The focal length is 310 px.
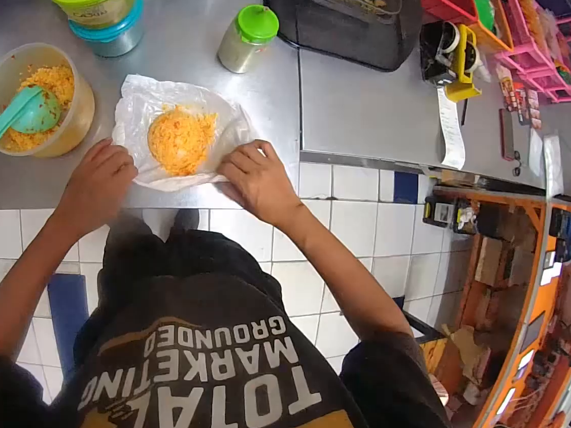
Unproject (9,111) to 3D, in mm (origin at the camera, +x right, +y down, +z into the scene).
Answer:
(-356, -147, 280)

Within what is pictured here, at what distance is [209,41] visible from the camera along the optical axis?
556 mm

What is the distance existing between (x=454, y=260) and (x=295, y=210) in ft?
5.233

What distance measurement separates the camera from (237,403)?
23.2 centimetres

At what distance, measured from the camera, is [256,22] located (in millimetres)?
364

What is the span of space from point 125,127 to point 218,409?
1.389 feet

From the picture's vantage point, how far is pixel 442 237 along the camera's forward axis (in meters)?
1.727

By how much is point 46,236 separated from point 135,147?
0.660ft

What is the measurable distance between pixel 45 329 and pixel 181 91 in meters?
1.263

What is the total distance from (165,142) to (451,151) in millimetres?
632

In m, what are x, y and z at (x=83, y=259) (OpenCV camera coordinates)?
(-0.811, 0.186, 1.074)

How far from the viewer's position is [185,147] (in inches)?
17.86

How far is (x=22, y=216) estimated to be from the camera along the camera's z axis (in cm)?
96.7

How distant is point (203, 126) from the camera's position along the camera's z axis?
19.17 inches

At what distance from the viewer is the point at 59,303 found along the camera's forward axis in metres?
1.044

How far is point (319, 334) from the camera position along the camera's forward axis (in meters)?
1.517

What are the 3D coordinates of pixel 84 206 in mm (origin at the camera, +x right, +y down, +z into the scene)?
(-260, -11, 349)

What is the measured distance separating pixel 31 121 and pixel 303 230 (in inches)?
17.45
